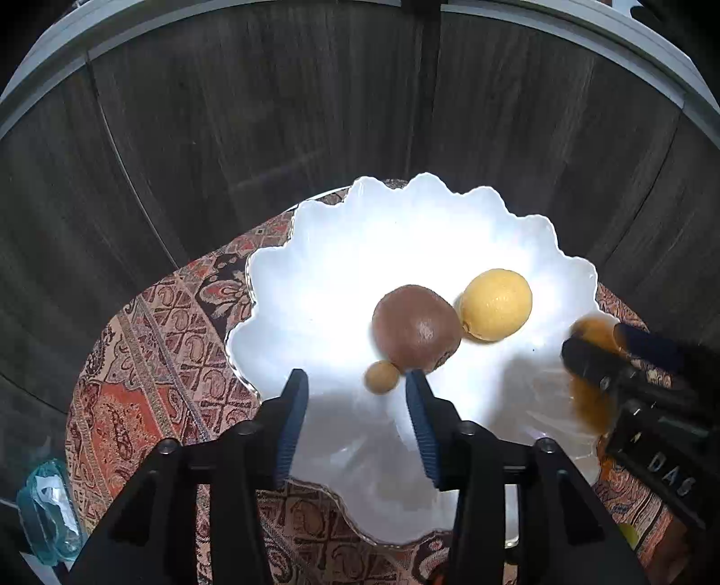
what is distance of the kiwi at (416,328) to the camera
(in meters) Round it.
Looks like 0.17 meters.
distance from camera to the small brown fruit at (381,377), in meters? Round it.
Somewhere near 0.18 meters.
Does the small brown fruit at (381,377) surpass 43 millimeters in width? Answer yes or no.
no
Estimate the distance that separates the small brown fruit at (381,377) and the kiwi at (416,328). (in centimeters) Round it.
About 4 centimeters.
